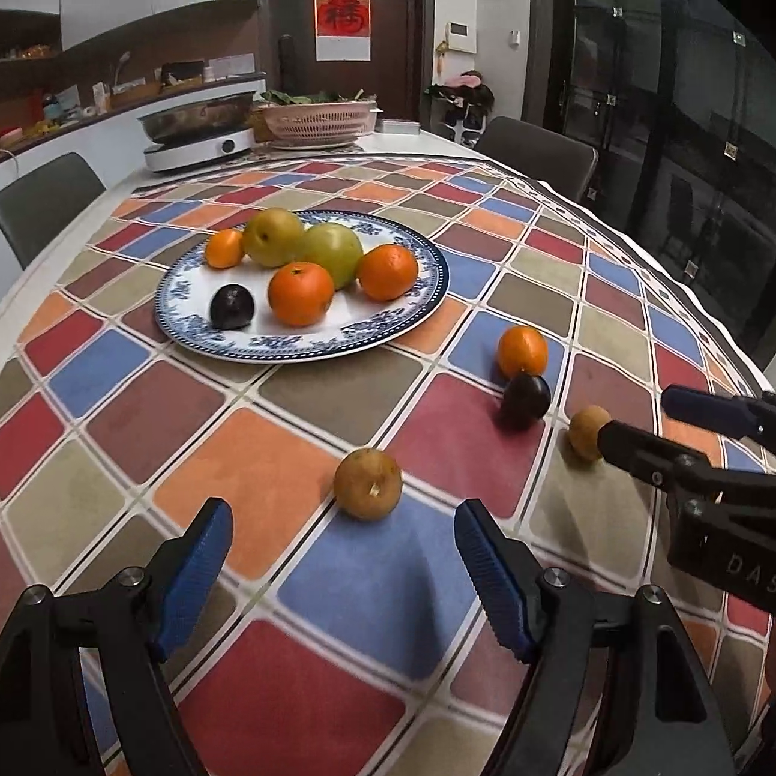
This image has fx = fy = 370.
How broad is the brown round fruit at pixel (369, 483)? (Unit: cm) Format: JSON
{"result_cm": 2.6}
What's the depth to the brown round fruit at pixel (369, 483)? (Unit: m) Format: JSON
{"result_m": 0.134}
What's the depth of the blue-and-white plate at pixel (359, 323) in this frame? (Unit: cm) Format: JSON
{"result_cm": 21.5}
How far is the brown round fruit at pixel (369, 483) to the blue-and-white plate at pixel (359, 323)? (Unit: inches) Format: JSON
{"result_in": 4.4}
